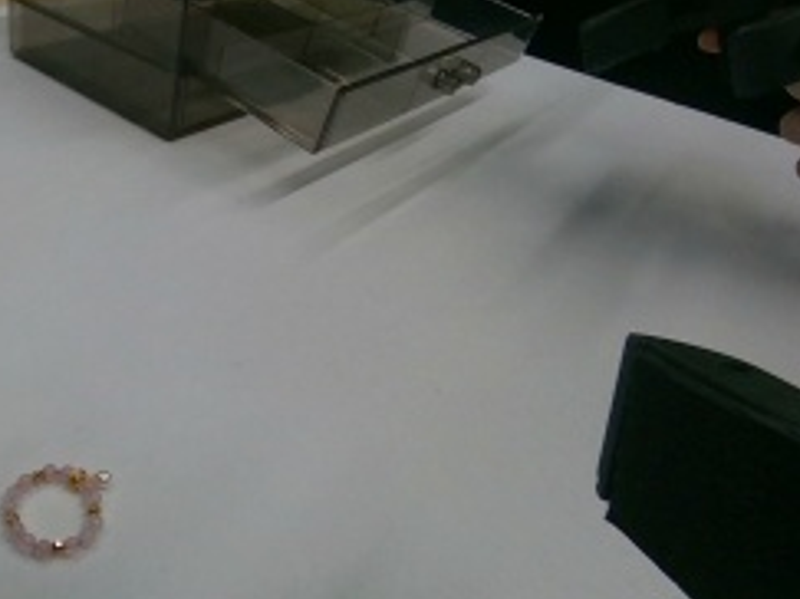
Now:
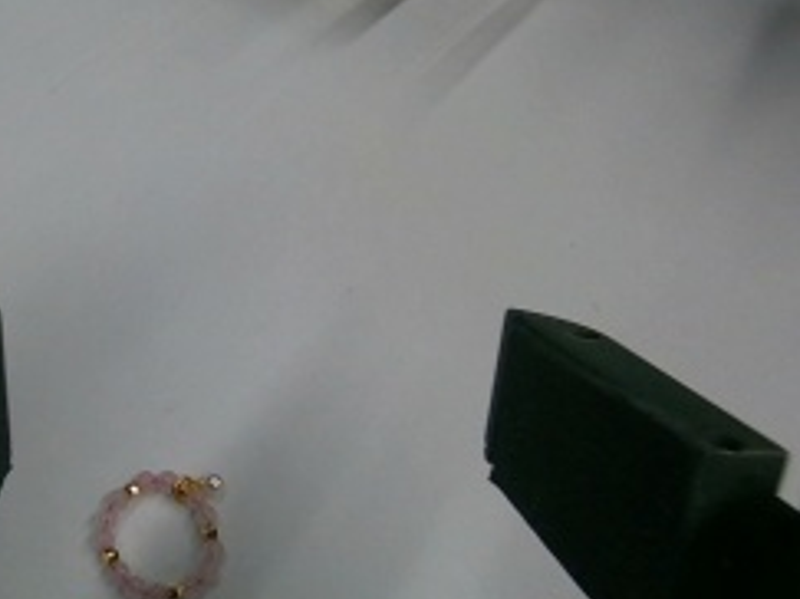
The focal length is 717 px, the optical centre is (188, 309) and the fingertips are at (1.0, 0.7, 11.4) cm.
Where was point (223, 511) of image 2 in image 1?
[109, 498]
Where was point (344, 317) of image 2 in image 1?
[232, 380]
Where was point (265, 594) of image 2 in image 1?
[135, 558]
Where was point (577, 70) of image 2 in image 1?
[442, 237]
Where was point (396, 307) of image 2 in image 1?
[276, 378]
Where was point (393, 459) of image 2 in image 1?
[260, 477]
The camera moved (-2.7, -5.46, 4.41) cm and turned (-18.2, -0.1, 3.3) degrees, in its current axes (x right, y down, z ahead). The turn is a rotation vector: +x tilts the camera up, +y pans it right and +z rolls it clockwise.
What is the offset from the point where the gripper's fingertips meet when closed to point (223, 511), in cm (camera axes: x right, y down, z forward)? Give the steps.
Match in image 1: (109, 498)
Lens distortion: small
With the camera's turn undone = (109, 498) rotated by (18.2, 0.1, -3.3) degrees = (117, 270)
Parallax in y = 270 - 511 = -241 px
Pixels from centre = 270 - 309 = -39 px
Depth = (focal length * move down - pixels from centre * move ahead) / parallax = (717 * (-5.46) - (-39) * 4.41) / (-241) = (-3914.82 - (-171.99)) / (-241) = -3742.83 / (-241) = 15.5 cm
Right of the camera = (x - centre x) * depth / focal length = (223 - 188) * 15.5 / 717 = 0.8 cm
Down from the camera = (y - centre y) * depth / focal length = (511 - 309) * 15.5 / 717 = 4.4 cm
From the fingertips = (right, down, depth) - fingertips = (0.8, 4.4, 15.5) - (1.0, 0.7, 11.4) = (-0.2, 3.7, 4.1) cm
Between the fingers? no
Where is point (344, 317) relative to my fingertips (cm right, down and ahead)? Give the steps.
Match in image 1: (232, 380)
Lens distortion: small
With the camera's turn undone = (232, 380) rotated by (18.2, 0.1, -3.3) degrees = (232, 147)
Parallax in y = 147 - 317 = -170 px
Pixels from centre = 147 - 309 = -162 px
Depth = (focal length * move down - pixels from centre * move ahead) / parallax = (717 * (-5.46) - (-162) * 4.41) / (-170) = (-3914.82 - (-714.42)) / (-170) = -3200.4 / (-170) = 18.8 cm
Right of the camera = (x - centre x) * depth / focal length = (344 - 188) * 18.8 / 717 = 4.1 cm
Down from the camera = (y - centre y) * depth / focal length = (317 - 309) * 18.8 / 717 = 0.2 cm
From the fingertips = (right, down, depth) - fingertips = (4.1, 0.2, 18.8) - (1.0, 0.7, 11.4) = (3.1, -0.5, 7.4) cm
Between the fingers? no
